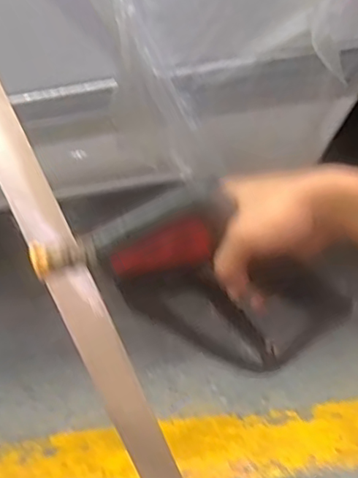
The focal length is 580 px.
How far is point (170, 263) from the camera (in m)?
0.438
